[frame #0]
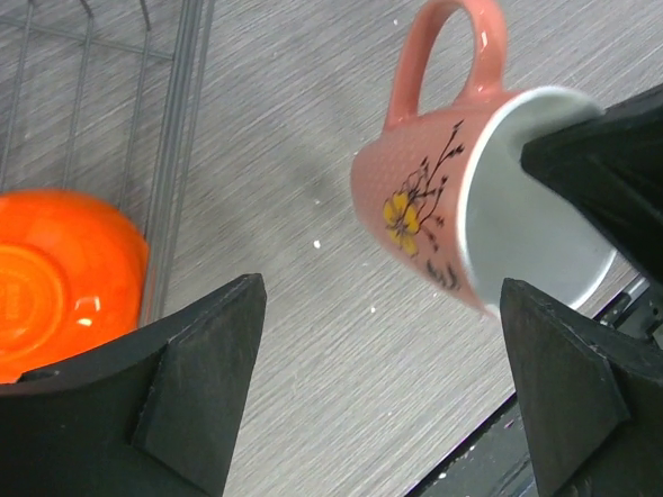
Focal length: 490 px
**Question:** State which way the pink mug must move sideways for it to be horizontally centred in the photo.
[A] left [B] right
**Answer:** A

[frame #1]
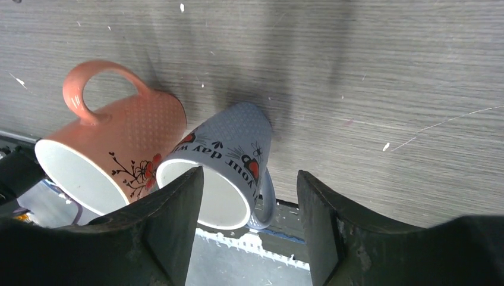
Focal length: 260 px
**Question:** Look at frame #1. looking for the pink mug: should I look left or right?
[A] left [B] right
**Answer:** A

